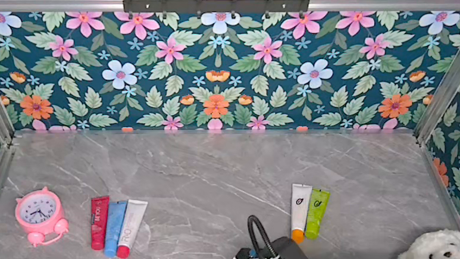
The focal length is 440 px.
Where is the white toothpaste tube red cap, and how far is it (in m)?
(136, 209), 1.054 m
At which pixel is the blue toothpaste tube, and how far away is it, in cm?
(116, 211), 104.9 cm
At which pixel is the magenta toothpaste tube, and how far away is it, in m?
(100, 206), 1.054 m
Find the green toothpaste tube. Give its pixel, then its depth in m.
(320, 198), 1.069 m
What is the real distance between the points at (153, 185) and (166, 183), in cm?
3.6
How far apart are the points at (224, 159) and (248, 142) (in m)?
0.100
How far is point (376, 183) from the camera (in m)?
1.115
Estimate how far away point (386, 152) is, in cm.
118.6
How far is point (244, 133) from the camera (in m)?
1.254
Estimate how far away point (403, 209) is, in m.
1.060
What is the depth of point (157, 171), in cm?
114.1
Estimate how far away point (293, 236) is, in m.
0.994
